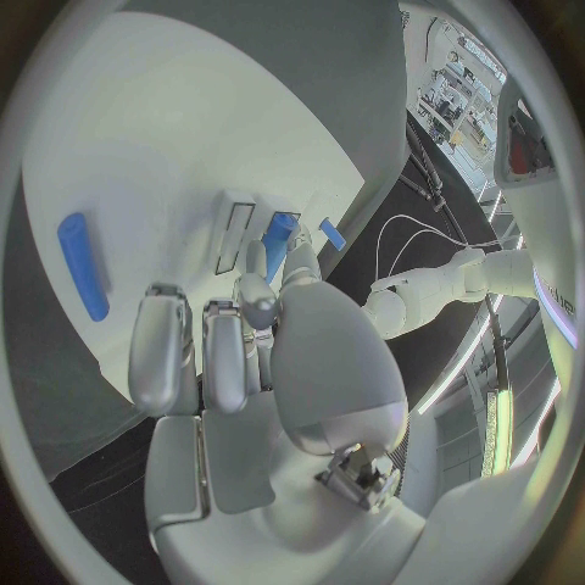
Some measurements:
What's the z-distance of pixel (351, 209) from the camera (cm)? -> 32.5 cm or so.
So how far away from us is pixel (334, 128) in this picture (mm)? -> Its depth is about 122 mm.
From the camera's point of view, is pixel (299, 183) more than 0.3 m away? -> no
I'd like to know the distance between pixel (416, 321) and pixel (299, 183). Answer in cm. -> I'd say 34.1 cm.
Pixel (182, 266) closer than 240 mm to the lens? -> yes
